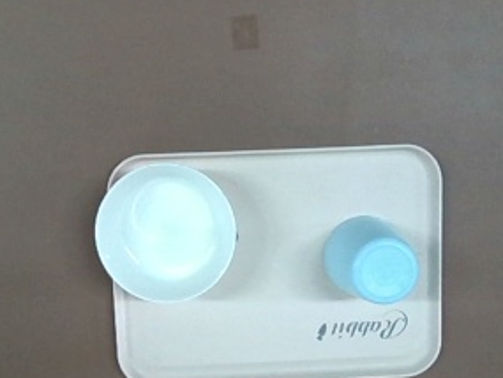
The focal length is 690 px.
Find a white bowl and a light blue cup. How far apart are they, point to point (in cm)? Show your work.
White bowl: pixel (166, 219), depth ≈ 61.3 cm
Light blue cup: pixel (371, 264), depth ≈ 55.5 cm
Gap across the image ≈ 17.4 cm
Depth gap = 61.3 - 55.5 = 5.8 cm
Straight-line distance = √(gap across the image² + depth gap²) = √(17.4² + 5.8²) = 18.3 cm
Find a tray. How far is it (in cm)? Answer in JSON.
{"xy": [272, 322], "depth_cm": 64.6}
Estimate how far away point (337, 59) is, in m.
0.62
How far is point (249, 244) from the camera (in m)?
0.64
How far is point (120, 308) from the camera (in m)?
0.64
